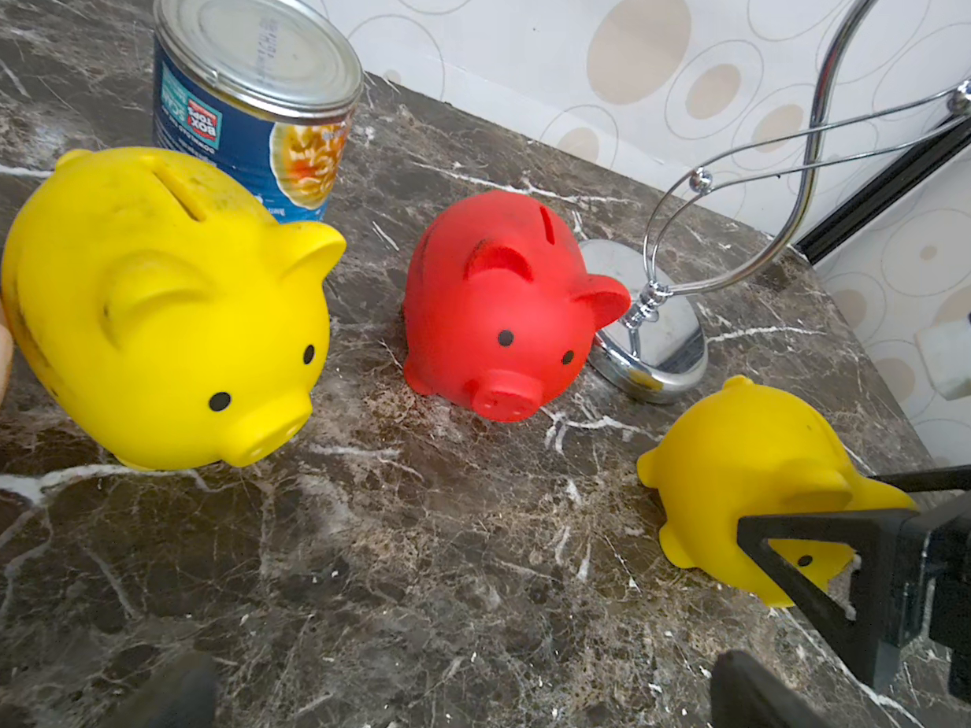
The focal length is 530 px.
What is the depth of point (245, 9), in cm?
23.1
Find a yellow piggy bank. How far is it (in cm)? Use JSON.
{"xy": [163, 290], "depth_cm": 14.8}
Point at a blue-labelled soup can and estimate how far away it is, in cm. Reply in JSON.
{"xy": [257, 67], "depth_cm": 21.5}
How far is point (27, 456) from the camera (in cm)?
20.7
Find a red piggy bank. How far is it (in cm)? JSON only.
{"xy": [504, 303], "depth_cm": 24.3}
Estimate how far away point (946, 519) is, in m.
0.210
